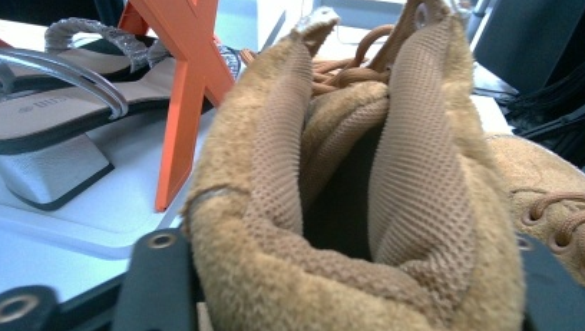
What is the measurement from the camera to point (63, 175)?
0.190 metres

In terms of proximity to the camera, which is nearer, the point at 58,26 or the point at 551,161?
the point at 551,161

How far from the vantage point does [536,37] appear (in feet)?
4.237

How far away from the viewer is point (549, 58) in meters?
1.221

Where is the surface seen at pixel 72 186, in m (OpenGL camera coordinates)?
(-0.141, -0.014, -0.197)

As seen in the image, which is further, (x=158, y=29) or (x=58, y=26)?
(x=58, y=26)

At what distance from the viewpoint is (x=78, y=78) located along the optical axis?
17.4 cm

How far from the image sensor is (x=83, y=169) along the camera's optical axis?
0.657 feet

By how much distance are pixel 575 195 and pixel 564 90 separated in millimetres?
1397

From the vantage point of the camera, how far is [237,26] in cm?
161.7

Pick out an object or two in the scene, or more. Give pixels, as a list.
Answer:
- tan suede boot [360,209]

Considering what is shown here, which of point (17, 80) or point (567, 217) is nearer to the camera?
point (567, 217)

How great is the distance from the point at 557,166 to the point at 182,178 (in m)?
0.216

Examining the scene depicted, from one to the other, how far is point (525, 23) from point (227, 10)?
1.373 metres

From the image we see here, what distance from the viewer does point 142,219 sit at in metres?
0.192

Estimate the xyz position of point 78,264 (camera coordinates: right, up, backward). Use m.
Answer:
(-0.125, -0.058, -0.179)

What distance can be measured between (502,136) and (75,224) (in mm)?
265

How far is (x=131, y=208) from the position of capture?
19.7 centimetres
